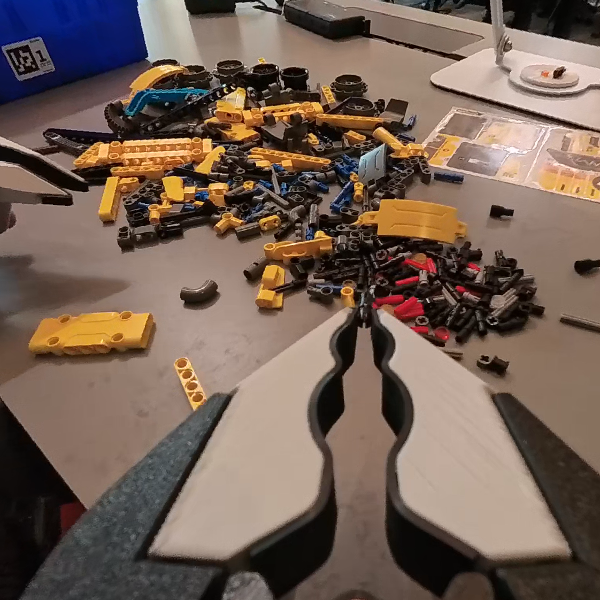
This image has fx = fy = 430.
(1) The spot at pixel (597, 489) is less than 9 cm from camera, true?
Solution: yes
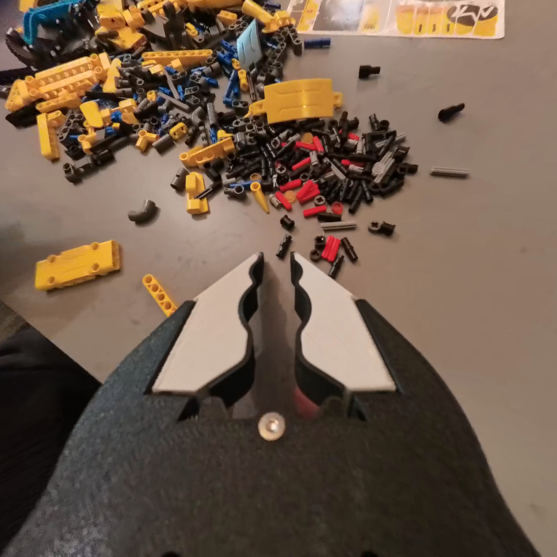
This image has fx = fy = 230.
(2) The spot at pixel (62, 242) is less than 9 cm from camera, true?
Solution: no
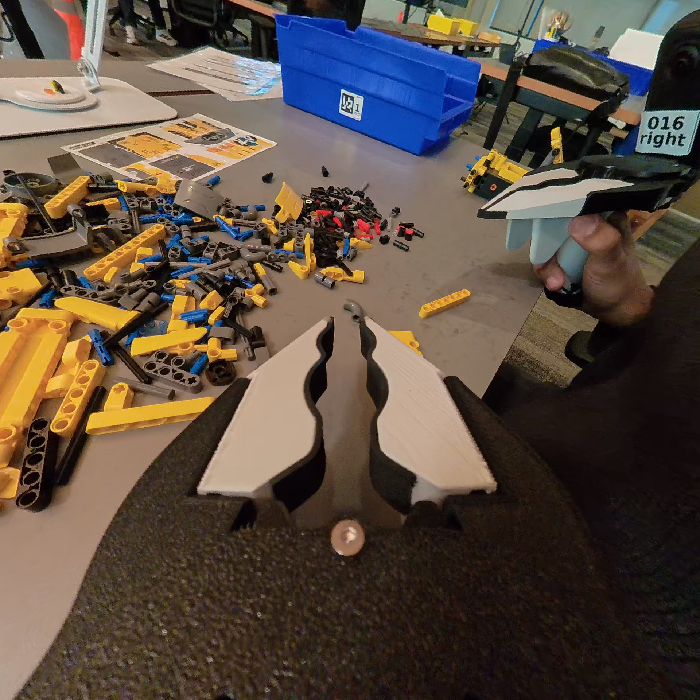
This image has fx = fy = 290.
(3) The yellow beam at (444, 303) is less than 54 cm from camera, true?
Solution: yes
